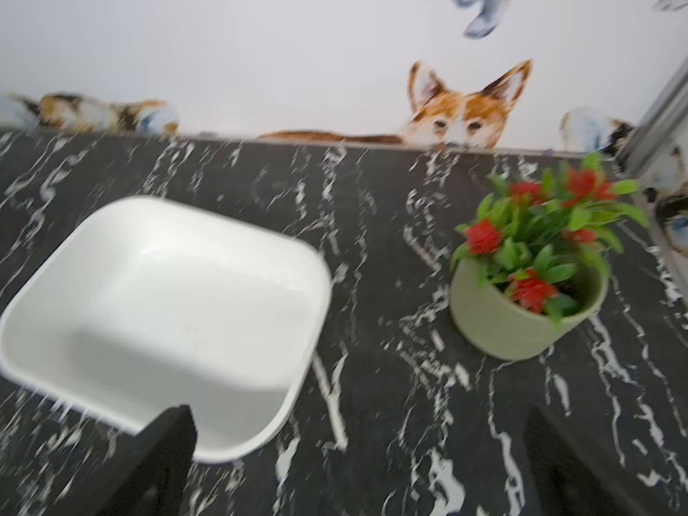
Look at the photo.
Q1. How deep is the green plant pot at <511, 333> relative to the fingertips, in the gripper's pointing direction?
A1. The green plant pot at <511, 333> is 15.2 cm ahead.

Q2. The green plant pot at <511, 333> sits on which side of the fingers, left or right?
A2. It's right for the green plant pot at <511, 333>.

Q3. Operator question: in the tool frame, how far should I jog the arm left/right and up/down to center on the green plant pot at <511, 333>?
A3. To line the gripper up with the green plant pot at <511, 333> in its own frame, it should move 11.5 cm to the right and 11.1 cm down.

